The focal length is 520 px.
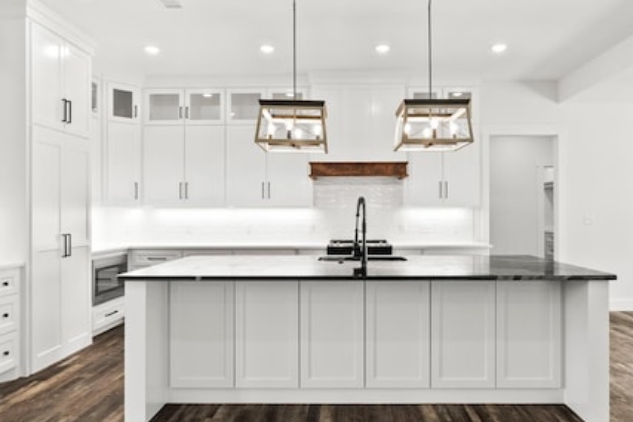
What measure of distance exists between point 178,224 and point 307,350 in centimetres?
374

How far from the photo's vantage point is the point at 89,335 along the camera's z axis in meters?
4.99

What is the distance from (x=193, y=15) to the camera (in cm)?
437

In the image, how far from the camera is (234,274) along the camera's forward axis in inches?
121

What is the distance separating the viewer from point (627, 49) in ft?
15.5

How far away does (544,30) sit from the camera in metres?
4.54

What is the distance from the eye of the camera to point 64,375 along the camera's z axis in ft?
13.6

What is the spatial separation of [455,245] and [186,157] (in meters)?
3.30

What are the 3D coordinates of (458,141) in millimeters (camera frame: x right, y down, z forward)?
(982, -478, 3563)

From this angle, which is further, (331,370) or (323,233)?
(323,233)

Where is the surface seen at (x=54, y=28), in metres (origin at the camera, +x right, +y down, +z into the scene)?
(-2.14, -1.49, 4.43)

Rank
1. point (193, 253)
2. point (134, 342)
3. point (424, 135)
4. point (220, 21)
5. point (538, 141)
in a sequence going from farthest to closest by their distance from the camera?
point (538, 141)
point (193, 253)
point (220, 21)
point (424, 135)
point (134, 342)

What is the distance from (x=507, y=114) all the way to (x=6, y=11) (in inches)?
205

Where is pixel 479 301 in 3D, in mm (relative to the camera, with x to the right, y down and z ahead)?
(1060, 588, 3333)

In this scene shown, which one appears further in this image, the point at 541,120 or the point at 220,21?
the point at 541,120

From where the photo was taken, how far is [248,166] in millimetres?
6231

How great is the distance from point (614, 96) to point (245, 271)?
16.6 ft

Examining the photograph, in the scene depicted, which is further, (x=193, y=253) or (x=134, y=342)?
(x=193, y=253)

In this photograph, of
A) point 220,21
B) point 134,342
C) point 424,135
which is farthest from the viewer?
point 220,21

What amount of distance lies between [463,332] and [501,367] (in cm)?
34

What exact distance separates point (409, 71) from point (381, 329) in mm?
3480

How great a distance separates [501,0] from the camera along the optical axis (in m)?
3.93

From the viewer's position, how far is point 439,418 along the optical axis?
315cm
